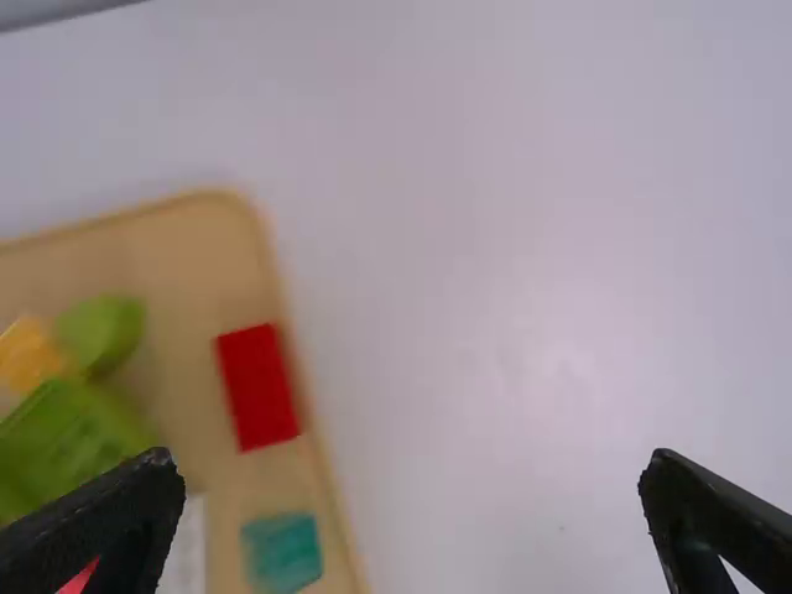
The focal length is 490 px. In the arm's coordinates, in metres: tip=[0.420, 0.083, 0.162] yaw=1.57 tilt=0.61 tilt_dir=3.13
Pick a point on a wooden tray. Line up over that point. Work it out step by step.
Wooden tray: at (197, 253)
Where the gripper would land: (405, 410)
Gap right in the image ~ -0.122 m
Gap up in the image ~ 0.092 m
Image right, in the arm's axes = (cos(yaw), sin(yaw)) = (cos(1.57), sin(1.57)) = (0.001, 1.000)
Image up, in the arm's axes = (-sin(yaw), cos(yaw)) = (-1.000, 0.001)
Move = gap right * image right + gap up * image up = -0.122 * (0.001, 1.000) + 0.092 * (-1.000, 0.001) = (-0.092, -0.122) m
Target = tip + move = (0.420, 0.083) + (-0.092, -0.122) = (0.328, -0.039) m
Length of the move = sqrt((-0.092)**2 + (-0.122)**2) = 0.153 m
Lined up before moving (within 0.02 m)? 0.153 >= 0.02, so no
